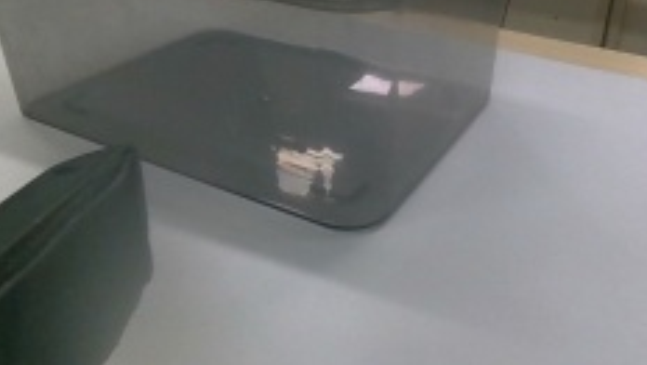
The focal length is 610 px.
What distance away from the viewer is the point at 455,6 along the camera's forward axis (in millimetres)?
250

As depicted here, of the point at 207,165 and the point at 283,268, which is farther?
the point at 207,165

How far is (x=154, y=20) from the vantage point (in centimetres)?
25.0

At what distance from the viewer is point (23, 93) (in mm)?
331

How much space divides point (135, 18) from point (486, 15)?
16.3 centimetres

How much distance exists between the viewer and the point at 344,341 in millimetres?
206

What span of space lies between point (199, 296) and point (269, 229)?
0.139ft

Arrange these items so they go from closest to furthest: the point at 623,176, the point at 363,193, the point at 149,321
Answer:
the point at 149,321
the point at 363,193
the point at 623,176

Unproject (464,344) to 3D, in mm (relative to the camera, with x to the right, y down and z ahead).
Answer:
(47, 53, 203)

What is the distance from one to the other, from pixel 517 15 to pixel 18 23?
1.37m

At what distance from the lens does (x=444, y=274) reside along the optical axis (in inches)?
9.04

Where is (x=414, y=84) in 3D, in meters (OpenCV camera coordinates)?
(0.036, -0.039, 0.236)

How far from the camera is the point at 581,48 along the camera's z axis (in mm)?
480

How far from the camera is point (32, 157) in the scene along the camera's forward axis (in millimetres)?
308

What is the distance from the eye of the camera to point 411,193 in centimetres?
27.3

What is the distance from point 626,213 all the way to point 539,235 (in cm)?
4.5

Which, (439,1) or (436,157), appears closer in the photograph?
(439,1)

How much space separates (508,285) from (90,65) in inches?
8.21

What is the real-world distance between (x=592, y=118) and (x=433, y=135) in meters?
0.11

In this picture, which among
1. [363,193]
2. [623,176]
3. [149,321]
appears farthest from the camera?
[623,176]

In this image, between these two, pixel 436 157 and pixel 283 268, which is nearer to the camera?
pixel 283 268

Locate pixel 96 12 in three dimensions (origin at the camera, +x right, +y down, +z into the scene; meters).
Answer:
(-0.097, -0.074, 0.267)

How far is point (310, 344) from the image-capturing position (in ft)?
0.68
